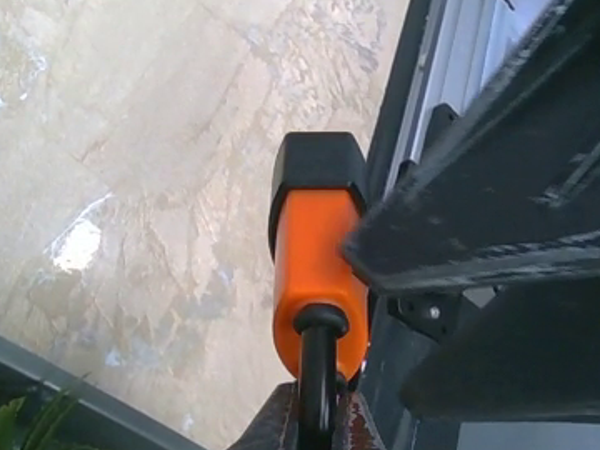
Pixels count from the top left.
Operator: the spot at pixel (167, 400) or the spot at pixel (440, 32) nearer to camera
Robot: The spot at pixel (167, 400), it seems.
Operator: closest to cam between the spot at pixel (439, 442) and the spot at pixel (209, 145)?
Robot: The spot at pixel (209, 145) is in front.
Operator: What depth would a depth sensor at the camera report for the spot at pixel (159, 114)?
Robot: It's about 37.6 cm away.
Operator: What distance separates the spot at pixel (57, 72) from the camera?
Robot: That's 34.3 cm.
Operator: Quick check: how far is the spot at pixel (57, 72) from the spot at pixel (159, 114)?
Robot: 5.6 cm or so.
